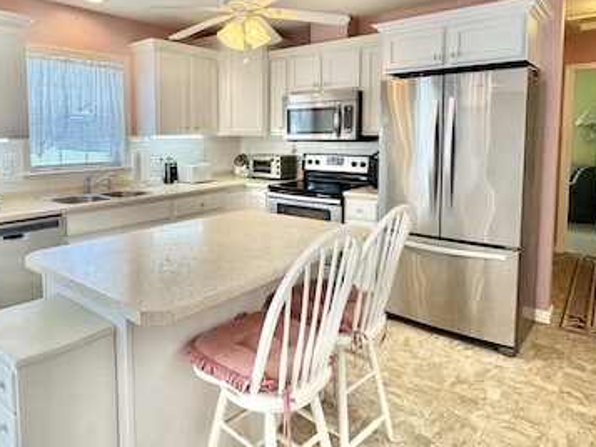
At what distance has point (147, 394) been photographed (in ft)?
5.17

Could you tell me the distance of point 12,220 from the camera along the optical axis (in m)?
2.65

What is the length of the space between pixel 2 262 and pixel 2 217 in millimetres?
273

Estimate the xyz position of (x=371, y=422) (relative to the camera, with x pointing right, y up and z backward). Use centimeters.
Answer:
(33, -92, -237)

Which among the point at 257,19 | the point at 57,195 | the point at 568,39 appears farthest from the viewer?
the point at 568,39

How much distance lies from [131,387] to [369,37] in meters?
3.34

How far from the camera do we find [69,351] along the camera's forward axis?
4.44 feet

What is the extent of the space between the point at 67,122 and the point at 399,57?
2.71 metres

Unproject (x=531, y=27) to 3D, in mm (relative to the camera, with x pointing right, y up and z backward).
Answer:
(1437, 1243, -2903)

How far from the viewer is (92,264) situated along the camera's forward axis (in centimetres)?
160

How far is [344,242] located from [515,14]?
226 cm

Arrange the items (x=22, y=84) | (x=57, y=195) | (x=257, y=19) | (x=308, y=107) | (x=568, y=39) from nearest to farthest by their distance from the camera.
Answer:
1. (x=257, y=19)
2. (x=22, y=84)
3. (x=57, y=195)
4. (x=308, y=107)
5. (x=568, y=39)

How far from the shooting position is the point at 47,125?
343cm

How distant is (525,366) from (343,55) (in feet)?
8.80

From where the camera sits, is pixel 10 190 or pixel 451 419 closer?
pixel 451 419

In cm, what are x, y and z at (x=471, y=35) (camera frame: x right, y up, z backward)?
(112, 124, -300)

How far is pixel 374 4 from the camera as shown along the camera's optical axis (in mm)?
3668

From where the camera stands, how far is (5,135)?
282 cm

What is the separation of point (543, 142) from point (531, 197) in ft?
1.72

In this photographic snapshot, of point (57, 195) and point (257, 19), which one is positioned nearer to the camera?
point (257, 19)

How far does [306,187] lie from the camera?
13.6ft

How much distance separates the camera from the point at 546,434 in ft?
8.01

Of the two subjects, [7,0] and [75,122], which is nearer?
[7,0]
